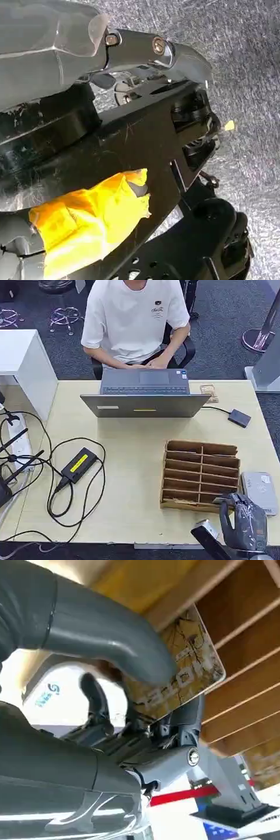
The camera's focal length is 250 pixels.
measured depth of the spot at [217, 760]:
1.4 m
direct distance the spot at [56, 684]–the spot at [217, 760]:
1.3 m
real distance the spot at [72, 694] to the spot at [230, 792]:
1.3 m
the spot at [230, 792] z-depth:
1.3 m
